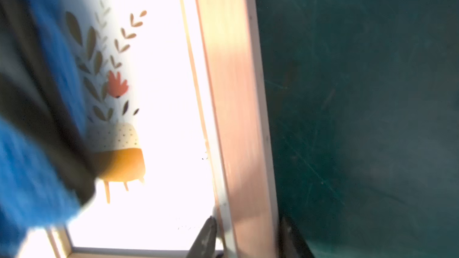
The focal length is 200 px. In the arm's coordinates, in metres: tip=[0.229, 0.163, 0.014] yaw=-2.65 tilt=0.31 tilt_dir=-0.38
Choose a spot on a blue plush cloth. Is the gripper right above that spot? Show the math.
Blue plush cloth: pixel (11, 194)
Where the gripper would land: (243, 241)
Error right in the image ≈ -0.081 m
Error up in the image ≈ 0.030 m
Image right, in the arm's axes = (cos(yaw), sin(yaw)) = (cos(-2.65), sin(-2.65)) = (-0.882, -0.472)
Image up, in the arm's axes = (-sin(yaw), cos(yaw)) = (0.472, -0.882)
Move = error right × image right + error up × image up = -0.081 × (-0.882, -0.472) + 0.030 × (0.472, -0.882) = (0.086, 0.012) m
New position = tip + move = (0.229, 0.163) + (0.086, 0.012) = (0.315, 0.175) m
Distance to move = √(0.086² + 0.012²) = 0.087 m
Lined up (within 0.02 m)? 0.087 ≥ 0.02, so no
